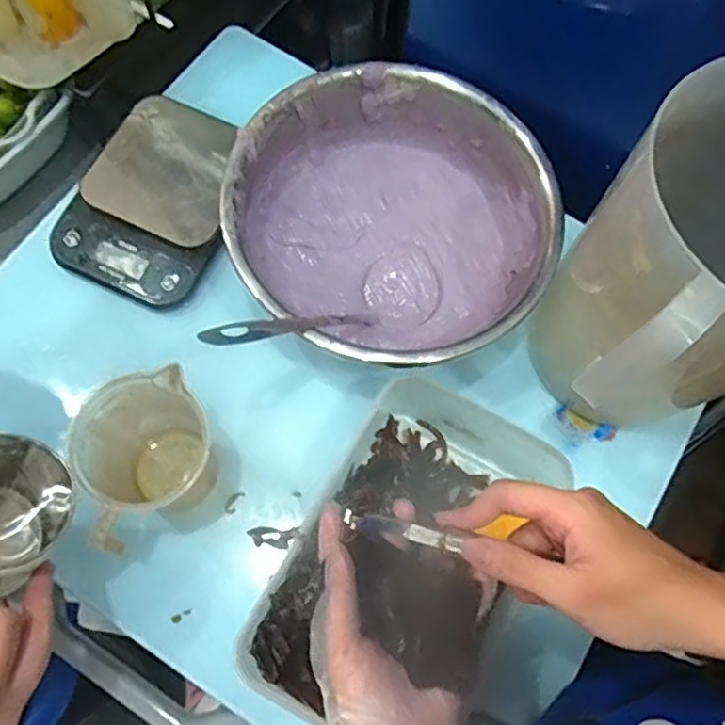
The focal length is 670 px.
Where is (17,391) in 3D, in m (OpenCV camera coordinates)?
(-0.299, 0.025, 0.582)

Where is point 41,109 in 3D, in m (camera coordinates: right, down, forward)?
(-0.300, -0.237, 0.630)

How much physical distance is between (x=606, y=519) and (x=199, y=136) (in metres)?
0.487

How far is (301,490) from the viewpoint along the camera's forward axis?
56.3cm

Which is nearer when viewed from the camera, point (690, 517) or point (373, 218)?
point (373, 218)

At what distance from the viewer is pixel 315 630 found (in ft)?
1.289

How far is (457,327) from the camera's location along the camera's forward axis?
58.3 centimetres

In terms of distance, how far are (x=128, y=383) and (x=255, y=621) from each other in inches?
7.42

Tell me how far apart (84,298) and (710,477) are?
1149 millimetres

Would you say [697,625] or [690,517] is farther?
[690,517]

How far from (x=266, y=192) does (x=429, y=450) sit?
26.9 cm

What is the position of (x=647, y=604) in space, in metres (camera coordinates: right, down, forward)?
(0.143, 0.122, 0.337)

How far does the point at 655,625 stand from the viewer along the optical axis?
0.336 m

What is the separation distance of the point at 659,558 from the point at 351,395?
30.2 cm

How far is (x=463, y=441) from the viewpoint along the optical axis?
571 mm

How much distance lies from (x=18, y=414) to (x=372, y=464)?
0.307m

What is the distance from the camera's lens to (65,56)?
0.624 metres

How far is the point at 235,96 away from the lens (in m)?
0.685

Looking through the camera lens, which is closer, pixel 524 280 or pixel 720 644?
pixel 720 644

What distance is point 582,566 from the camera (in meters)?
0.349

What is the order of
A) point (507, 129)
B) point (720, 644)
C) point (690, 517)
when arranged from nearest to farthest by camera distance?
point (720, 644), point (507, 129), point (690, 517)

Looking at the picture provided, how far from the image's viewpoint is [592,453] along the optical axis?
0.590 meters

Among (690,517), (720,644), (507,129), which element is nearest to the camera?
(720,644)
